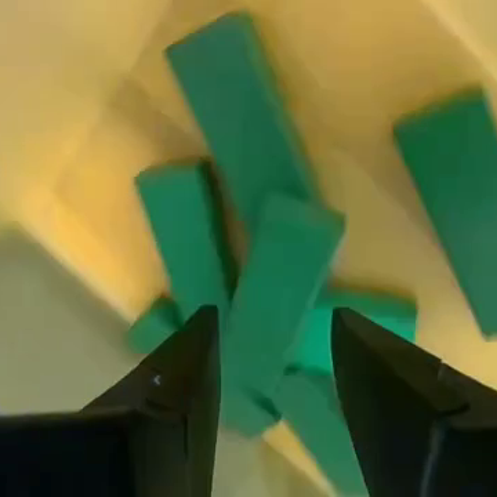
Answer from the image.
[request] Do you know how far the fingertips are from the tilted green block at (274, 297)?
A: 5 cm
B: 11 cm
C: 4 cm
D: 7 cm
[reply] C
